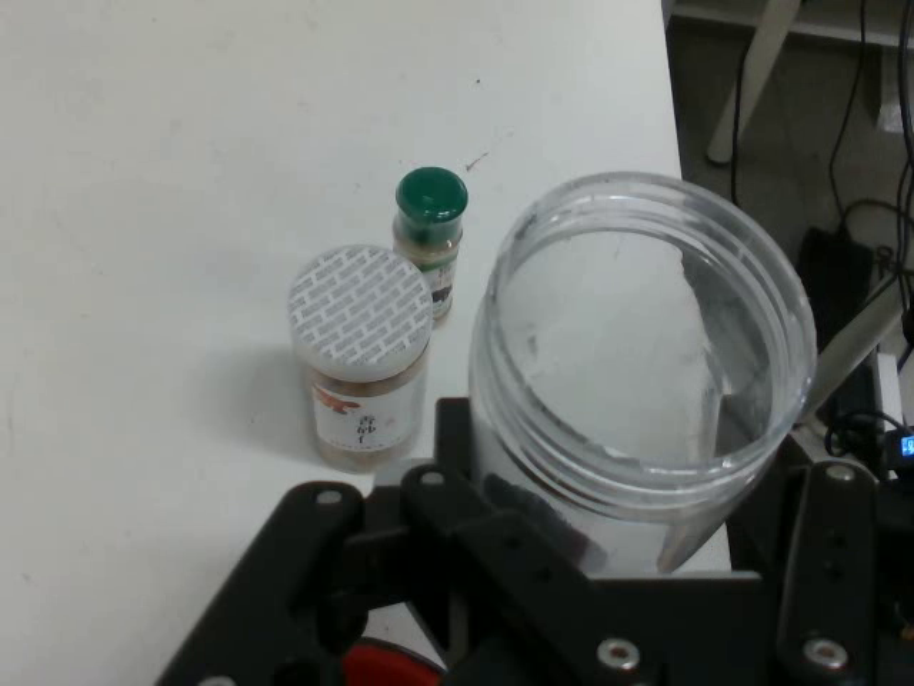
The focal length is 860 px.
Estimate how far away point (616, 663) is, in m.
0.09
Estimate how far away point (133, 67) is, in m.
0.61
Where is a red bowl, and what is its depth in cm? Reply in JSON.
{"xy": [382, 663], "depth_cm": 35.8}
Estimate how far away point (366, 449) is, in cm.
43.4
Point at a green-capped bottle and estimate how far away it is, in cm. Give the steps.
Position in the image: (430, 227)
Edge pixels: (393, 236), (459, 246)
Size in the image = √((459 - 393)² + (246 - 236)²) = 67 px
Physical size ≈ 3.5 cm
Depth = focal length · physical size / size in the image = 860 · 3.5 / 67 = 44.9 cm
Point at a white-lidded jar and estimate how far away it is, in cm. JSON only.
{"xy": [362, 359], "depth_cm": 36.4}
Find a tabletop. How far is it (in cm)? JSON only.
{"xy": [170, 216], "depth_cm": 54.2}
